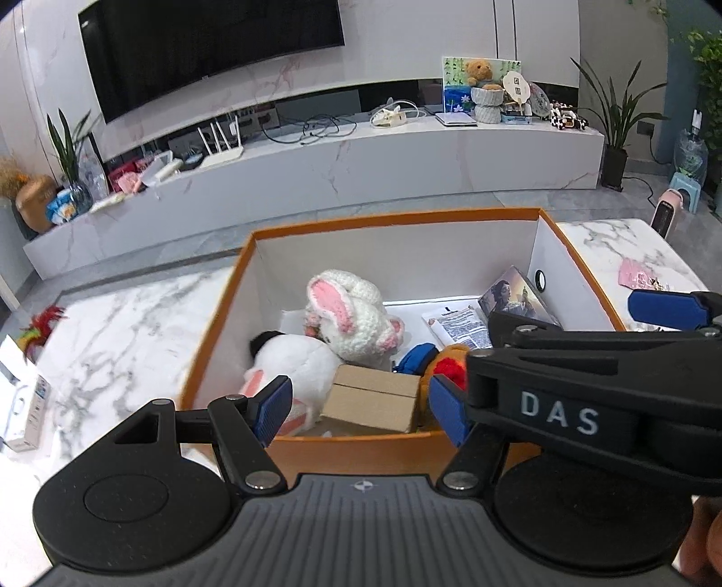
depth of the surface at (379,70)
The camera is 1.22 m from the surface at (379,70).
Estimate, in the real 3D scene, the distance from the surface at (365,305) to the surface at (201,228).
1.42 m or so.
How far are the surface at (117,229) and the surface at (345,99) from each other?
It's about 1.31 m.
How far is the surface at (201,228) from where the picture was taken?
It's roughly 1.42 m from the lens.
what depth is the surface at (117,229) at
About 1.37 m.
